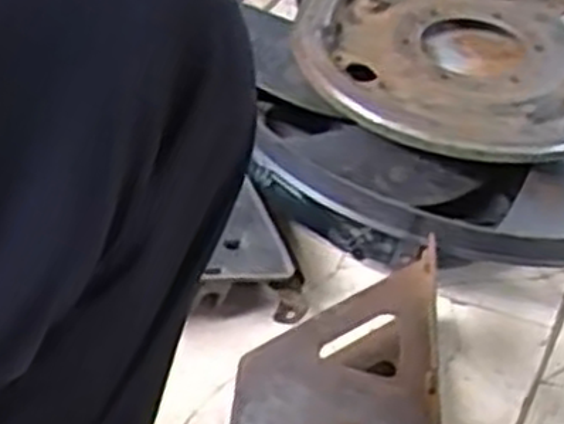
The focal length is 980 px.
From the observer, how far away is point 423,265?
2.227ft

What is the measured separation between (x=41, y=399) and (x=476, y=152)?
0.446 meters

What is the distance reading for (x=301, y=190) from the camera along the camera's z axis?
0.743 meters

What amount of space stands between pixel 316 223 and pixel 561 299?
0.201 metres

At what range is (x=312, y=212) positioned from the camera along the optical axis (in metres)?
0.751

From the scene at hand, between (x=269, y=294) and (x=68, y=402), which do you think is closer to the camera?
(x=68, y=402)

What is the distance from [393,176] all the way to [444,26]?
170 millimetres

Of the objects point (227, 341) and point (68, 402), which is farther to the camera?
point (227, 341)

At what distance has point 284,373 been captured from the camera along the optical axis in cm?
65.0

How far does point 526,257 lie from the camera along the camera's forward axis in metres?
0.684

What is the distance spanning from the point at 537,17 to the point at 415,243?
241mm

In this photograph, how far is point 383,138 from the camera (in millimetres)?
739

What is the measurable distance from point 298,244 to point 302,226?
2.1 centimetres

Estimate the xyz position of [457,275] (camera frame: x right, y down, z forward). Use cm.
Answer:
(13.7, 5.1, 77.7)

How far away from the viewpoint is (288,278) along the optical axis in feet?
2.369

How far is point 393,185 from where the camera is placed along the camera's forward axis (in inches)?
28.56

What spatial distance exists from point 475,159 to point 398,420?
207 mm

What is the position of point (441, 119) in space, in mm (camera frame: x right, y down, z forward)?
(116, -66, 727)

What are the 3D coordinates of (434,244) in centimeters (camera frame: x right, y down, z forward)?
(10.6, 2.3, 68.7)

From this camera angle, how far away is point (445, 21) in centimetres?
83.2
